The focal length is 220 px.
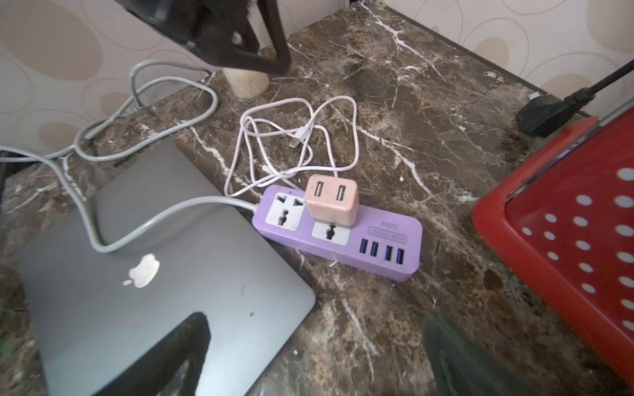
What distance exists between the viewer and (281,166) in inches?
11.40

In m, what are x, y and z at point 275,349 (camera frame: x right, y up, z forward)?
(-0.034, -0.120, 0.185)

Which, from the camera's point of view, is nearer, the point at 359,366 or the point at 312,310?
the point at 359,366

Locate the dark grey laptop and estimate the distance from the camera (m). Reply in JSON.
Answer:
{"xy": [155, 274], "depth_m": 0.228}

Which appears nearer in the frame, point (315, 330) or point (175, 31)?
point (175, 31)

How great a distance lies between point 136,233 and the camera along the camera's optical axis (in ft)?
0.79

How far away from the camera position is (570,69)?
0.938ft

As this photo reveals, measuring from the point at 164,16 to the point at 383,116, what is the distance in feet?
0.86

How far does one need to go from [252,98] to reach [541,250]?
1.257ft

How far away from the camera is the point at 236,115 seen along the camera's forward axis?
0.35 m

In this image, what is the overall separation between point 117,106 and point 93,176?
17.5 cm

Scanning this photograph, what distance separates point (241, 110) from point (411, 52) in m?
0.29

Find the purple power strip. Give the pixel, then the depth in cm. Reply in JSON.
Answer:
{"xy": [342, 236], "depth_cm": 20.4}

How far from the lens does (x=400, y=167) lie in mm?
265

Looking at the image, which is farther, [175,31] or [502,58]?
[502,58]

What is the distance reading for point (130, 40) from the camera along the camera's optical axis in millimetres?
375

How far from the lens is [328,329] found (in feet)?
0.65

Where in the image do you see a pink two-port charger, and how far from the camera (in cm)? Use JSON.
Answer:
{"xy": [330, 201], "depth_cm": 17.2}

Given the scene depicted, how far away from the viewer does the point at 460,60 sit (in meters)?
0.34

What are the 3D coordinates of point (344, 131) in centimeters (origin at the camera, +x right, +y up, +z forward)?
(3.9, 8.2, 30.2)
